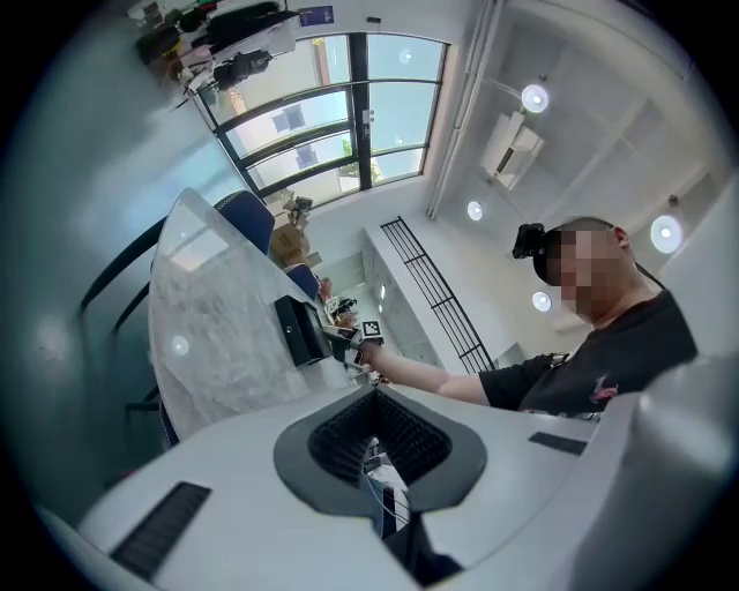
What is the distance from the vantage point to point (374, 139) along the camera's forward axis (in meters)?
3.006

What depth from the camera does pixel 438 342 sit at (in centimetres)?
402.4

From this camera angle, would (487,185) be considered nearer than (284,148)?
No

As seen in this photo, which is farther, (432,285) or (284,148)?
(432,285)

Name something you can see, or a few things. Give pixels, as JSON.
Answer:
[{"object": "ceiling lamps", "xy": [532, 97]}]

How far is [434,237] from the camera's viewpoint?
4888 mm

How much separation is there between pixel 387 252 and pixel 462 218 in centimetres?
281.5

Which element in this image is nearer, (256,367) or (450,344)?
(256,367)

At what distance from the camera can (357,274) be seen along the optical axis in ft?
20.793

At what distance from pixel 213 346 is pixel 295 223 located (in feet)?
11.649

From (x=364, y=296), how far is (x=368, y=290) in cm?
27.1

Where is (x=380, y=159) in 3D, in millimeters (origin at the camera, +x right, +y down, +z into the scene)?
(238, -3293, 3533)

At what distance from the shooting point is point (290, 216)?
9.787ft

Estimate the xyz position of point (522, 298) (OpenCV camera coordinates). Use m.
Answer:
(4.320, 0.002, 4.082)

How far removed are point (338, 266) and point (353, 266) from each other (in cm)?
55.0

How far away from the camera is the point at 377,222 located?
16.135 feet

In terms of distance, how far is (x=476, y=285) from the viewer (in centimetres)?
436.6

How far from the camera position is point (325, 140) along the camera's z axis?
8.810 feet
